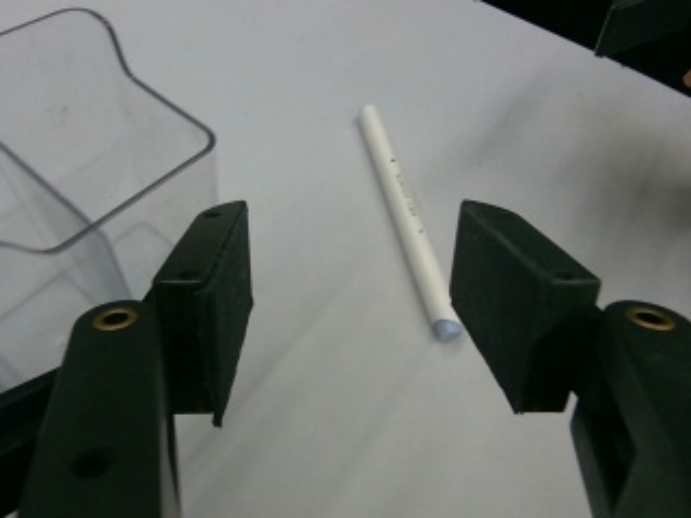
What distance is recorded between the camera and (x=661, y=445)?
0.056 meters

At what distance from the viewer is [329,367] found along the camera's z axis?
0.652 feet

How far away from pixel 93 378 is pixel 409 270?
185 millimetres

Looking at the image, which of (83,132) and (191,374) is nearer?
(191,374)

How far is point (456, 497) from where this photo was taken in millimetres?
179

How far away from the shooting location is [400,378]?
0.662 ft

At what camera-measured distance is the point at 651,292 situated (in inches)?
9.71

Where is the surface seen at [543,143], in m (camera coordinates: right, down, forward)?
(0.124, -0.073, 0.301)

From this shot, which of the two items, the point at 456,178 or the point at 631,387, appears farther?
the point at 456,178

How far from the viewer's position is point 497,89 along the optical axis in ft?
1.072

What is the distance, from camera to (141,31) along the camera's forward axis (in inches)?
12.22

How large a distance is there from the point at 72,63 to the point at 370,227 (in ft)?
0.487

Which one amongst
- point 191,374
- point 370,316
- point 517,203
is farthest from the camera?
point 517,203

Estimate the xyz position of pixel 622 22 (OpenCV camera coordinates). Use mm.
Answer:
(120, -102, 208)

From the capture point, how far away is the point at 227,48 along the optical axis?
31.3cm

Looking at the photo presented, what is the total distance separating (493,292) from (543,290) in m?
0.016

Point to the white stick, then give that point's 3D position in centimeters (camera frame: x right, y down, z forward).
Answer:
(409, 221), at (3.1, -1.9, 23.6)
